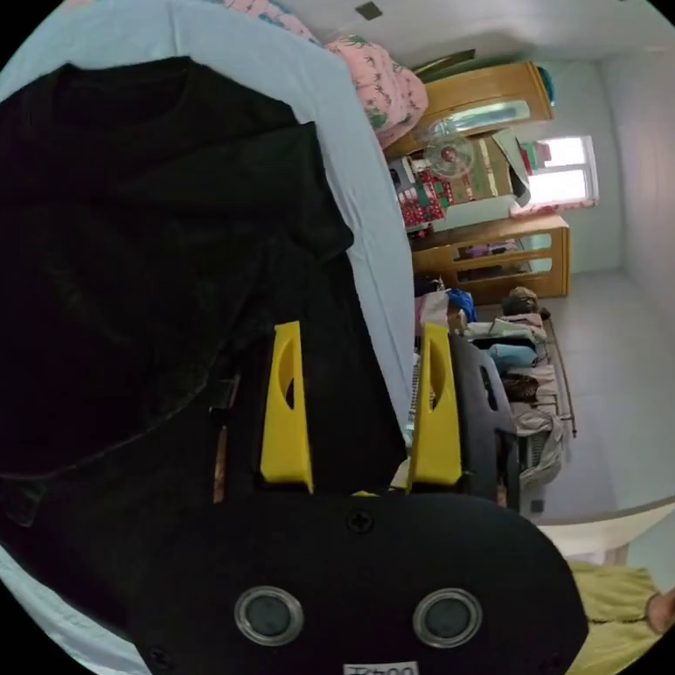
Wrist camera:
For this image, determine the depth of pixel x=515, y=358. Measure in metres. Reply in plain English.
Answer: The camera is 2.15 m from pixel x=515, y=358.
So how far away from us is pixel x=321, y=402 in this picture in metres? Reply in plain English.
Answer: That's 0.40 m.
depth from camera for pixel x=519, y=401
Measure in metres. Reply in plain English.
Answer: Estimated at 1.94 m.
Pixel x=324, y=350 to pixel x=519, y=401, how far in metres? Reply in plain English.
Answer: Looks like 2.41 m.
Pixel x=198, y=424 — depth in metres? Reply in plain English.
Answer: Pixel x=198, y=424 sits about 0.24 m away.
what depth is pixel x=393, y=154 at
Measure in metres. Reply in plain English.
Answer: Somewhere near 2.42 m.
